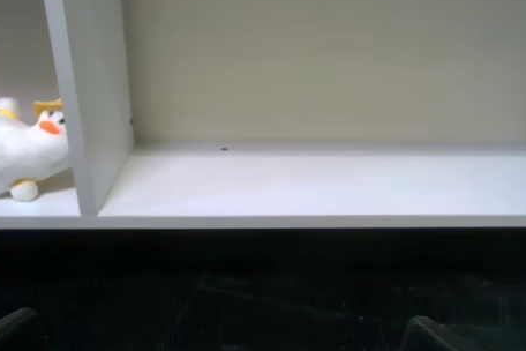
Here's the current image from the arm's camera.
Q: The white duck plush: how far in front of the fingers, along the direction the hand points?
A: 22cm
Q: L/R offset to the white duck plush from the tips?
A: Left 19cm
